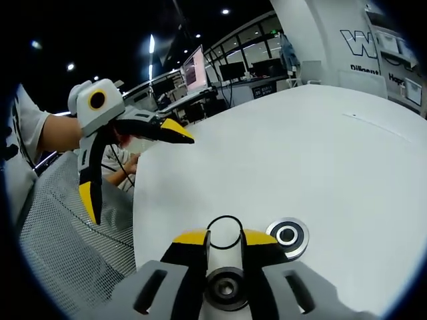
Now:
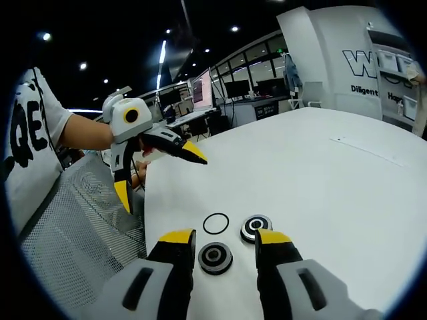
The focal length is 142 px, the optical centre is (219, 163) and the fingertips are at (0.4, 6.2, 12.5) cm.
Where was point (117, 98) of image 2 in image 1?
[85, 85]
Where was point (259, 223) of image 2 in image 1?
[290, 231]
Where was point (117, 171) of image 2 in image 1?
[83, 170]
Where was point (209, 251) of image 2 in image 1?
[221, 283]
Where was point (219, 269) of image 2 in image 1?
[234, 308]
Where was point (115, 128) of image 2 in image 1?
[81, 118]
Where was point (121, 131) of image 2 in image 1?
[88, 121]
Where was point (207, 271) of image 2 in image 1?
[219, 308]
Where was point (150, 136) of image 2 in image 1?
[124, 121]
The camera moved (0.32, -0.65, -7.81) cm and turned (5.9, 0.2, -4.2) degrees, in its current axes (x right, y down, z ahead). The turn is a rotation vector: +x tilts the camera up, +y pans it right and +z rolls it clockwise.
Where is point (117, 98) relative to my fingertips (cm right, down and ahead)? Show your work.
Match in image 1: (85, 85)
Lens distortion: too large to triangulate
Estimated depth ≈ 18.5 cm
Right of the camera ≈ -18.3 cm
Down from the camera ≈ -11.8 cm
From the fingertips = (right, down, depth) - fingertips = (-18.3, -11.8, 18.5) - (0.4, 6.2, 12.5) = (-18.7, -18.0, 6.0) cm
Between the fingers? no
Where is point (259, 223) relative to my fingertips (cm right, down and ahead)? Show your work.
Match in image 1: (290, 231)
Lens distortion: too large to triangulate
Estimated depth ≈ 17.3 cm
Right of the camera ≈ 5.3 cm
Down from the camera ≈ 8.1 cm
From the fingertips = (right, down, depth) - fingertips = (5.3, 8.1, 17.3) - (0.4, 6.2, 12.5) = (4.9, 1.9, 4.8) cm
Between the fingers? no
